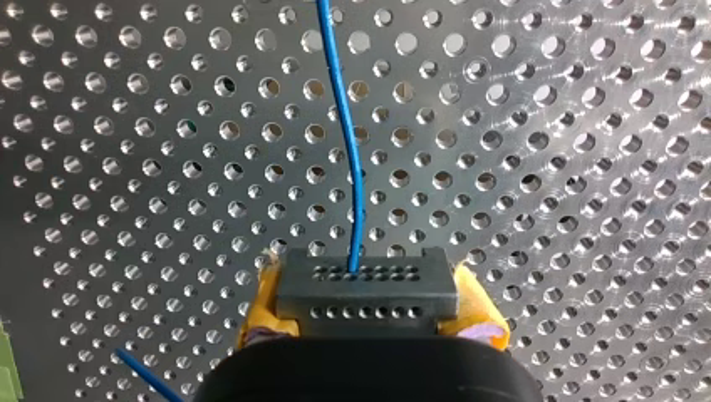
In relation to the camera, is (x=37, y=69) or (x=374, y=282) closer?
(x=374, y=282)

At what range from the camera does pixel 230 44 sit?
21.9cm

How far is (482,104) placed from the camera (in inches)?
8.73

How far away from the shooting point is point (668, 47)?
8.13 inches

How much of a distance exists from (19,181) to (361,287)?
22.7cm

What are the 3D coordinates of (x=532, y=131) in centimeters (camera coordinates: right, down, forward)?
(7.8, -3.7, 22.5)

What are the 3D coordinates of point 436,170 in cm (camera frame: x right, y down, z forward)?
(3.7, -2.1, 23.6)

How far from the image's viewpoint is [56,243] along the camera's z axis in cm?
26.9

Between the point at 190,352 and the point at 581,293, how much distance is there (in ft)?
0.71

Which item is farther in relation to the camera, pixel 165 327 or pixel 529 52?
pixel 165 327

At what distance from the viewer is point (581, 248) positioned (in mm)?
247

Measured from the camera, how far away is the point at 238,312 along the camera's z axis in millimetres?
279

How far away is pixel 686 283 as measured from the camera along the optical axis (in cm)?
25.1

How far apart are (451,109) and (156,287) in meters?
0.18

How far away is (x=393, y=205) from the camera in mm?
245

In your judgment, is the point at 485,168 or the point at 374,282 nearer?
the point at 374,282

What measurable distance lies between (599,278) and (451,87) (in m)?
0.12
